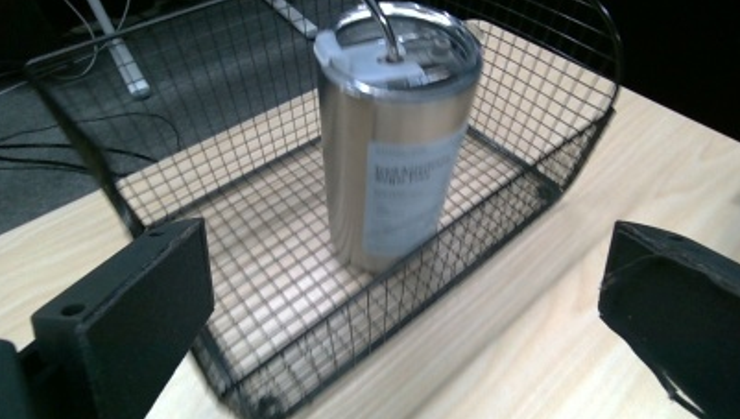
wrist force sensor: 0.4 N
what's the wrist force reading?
0.4 N
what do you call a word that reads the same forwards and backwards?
A palindrome
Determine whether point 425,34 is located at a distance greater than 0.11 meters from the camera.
Yes
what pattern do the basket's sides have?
Grid of small squares
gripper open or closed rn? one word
Open
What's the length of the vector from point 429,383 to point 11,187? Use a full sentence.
Going straight from point 429,383 to point 11,187 covers 1.552 meters.
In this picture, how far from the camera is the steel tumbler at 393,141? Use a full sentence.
The estimated depth of the steel tumbler at 393,141 from the camera is 0.208 meters.
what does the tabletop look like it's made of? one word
Wood
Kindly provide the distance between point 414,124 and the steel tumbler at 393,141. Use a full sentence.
The distance from point 414,124 to the steel tumbler at 393,141 is 0.015 meters.
